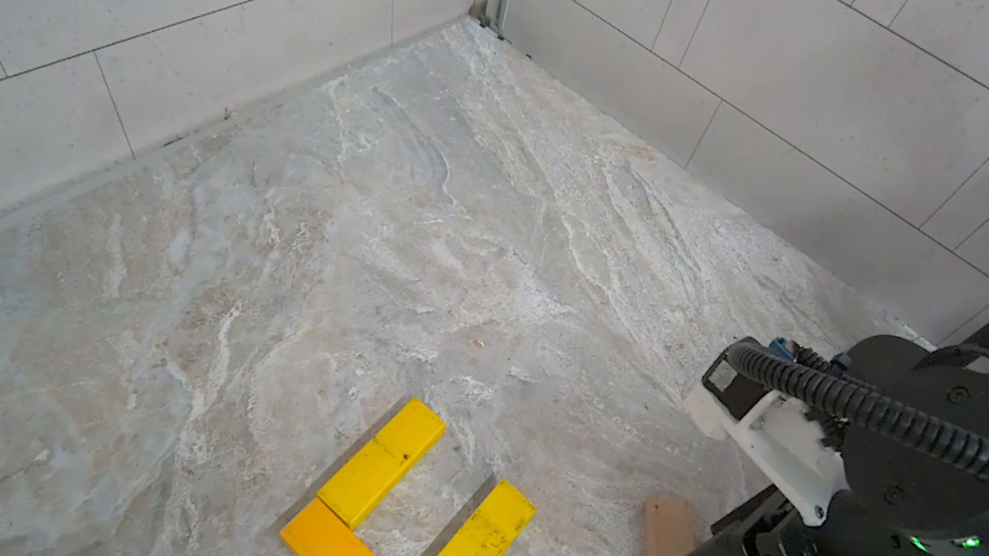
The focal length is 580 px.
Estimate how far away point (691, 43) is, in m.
0.62
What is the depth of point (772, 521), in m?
0.28
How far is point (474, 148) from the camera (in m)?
0.56
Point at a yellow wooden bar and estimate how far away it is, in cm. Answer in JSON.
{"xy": [413, 433], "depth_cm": 38.1}
